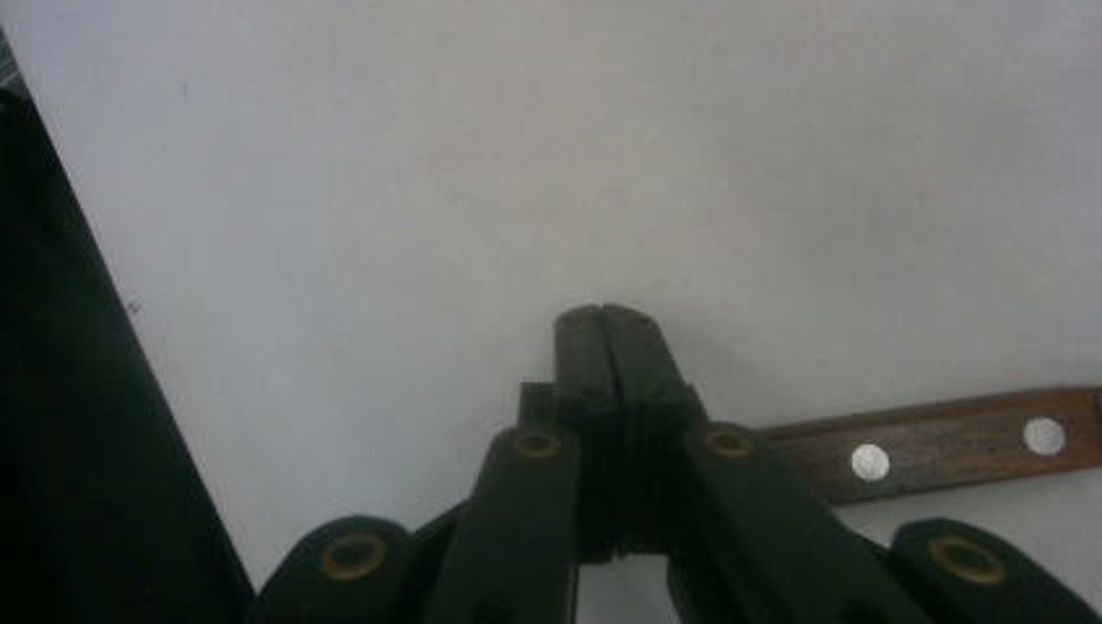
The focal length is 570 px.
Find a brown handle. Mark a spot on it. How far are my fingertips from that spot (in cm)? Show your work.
Where the fingertips would meet: pixel (594, 345), depth ≈ 11.2 cm
Brown handle: pixel (955, 443), depth ≈ 9.9 cm
Forward = object depth − fingertip depth = 9.9 − 11.2 = -1.3 cm
Right of the fingertips ≈ 6.3 cm
Down from the fingertips ≈ 1.7 cm
Total distance = √(forward² + right² + down²) = √((-1.3)² + 6.3² + 1.7²) = 6.7 cm
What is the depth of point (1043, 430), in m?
0.097
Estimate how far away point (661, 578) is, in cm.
10.3
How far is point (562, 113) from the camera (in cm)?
12.6
